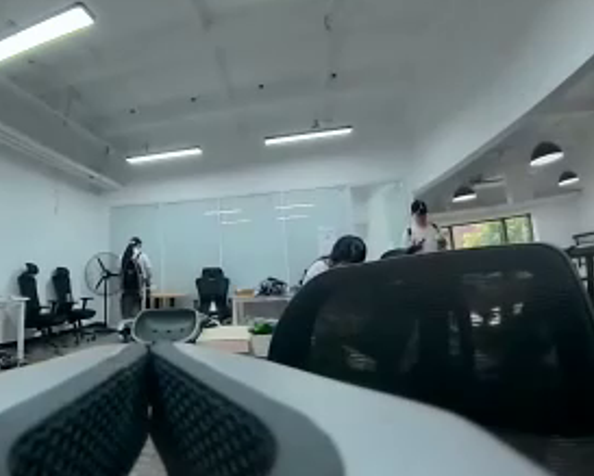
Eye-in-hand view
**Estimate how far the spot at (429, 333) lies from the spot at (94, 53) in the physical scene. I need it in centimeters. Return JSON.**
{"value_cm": 415}

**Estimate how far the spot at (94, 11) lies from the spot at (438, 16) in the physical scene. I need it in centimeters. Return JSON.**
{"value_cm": 392}

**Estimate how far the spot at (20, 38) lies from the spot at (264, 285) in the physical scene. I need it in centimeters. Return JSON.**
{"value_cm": 419}

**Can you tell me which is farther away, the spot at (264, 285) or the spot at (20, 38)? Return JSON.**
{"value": "spot at (264, 285)"}

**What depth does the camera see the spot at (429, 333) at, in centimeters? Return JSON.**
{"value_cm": 37}

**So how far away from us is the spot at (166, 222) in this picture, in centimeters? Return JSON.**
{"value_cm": 557}

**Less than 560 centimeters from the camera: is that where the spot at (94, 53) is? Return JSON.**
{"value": true}

